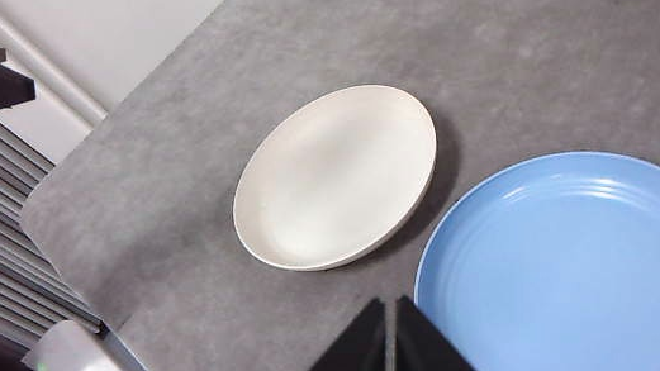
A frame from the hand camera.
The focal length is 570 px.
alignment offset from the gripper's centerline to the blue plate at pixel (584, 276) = right 128 millimeters, then down 122 millimeters
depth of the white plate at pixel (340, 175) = 528 millimeters
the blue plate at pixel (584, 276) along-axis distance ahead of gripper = 221 millimeters
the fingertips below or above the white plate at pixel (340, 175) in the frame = below
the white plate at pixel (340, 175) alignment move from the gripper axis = left 44 millimeters, then down 115 millimeters
